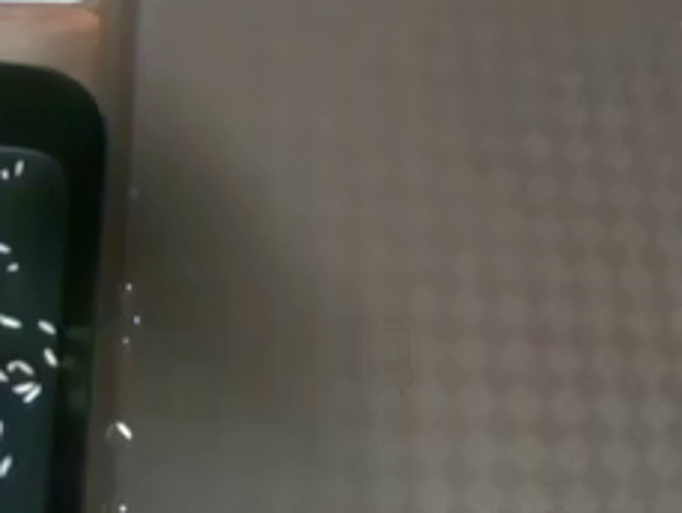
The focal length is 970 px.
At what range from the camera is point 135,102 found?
1.169ft

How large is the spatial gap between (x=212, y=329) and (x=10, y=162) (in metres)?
0.093

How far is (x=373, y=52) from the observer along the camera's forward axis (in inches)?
15.73

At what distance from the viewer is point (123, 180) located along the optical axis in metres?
0.342

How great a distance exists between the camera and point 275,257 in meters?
0.351

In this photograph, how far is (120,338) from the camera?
321 mm

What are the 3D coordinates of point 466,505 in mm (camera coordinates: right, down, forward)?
(40, 84, 340)

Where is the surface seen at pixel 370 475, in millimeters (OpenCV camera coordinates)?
(9, 74, 332)

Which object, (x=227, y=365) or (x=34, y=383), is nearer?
(x=34, y=383)

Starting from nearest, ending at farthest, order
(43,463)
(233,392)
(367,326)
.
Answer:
1. (43,463)
2. (233,392)
3. (367,326)

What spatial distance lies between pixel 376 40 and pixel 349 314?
0.119m

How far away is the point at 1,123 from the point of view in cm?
32.3

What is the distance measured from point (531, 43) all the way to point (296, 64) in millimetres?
104

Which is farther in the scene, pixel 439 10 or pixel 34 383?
pixel 439 10

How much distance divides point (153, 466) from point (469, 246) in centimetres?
14.7

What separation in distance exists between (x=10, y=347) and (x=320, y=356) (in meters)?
0.107

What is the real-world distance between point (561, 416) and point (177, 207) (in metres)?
0.156

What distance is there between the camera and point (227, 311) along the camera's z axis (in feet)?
1.107

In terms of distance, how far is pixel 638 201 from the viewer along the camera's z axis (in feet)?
1.352

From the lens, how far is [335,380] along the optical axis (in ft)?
1.120

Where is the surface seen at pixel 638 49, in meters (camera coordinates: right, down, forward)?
(0.123, -0.088, 0.444)

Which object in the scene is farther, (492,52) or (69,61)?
(492,52)

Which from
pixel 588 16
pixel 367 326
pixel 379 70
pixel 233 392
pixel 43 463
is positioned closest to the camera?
pixel 43 463
